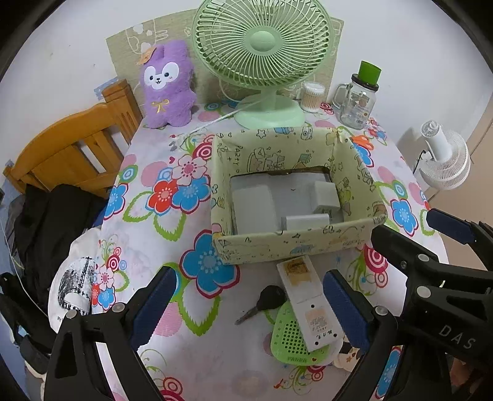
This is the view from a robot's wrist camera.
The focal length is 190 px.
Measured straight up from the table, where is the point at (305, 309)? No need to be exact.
4 centimetres
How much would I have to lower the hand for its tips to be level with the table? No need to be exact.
12 centimetres
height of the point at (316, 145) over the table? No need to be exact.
7 centimetres
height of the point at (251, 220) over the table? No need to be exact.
4 centimetres
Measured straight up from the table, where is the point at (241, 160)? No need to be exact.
5 centimetres
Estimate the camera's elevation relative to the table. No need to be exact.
25 centimetres
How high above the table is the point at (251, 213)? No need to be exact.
4 centimetres
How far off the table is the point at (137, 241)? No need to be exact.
0 centimetres
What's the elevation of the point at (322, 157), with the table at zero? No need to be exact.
5 centimetres
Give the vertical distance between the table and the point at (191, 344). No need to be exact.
0 centimetres
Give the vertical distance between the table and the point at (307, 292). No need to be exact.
3 centimetres
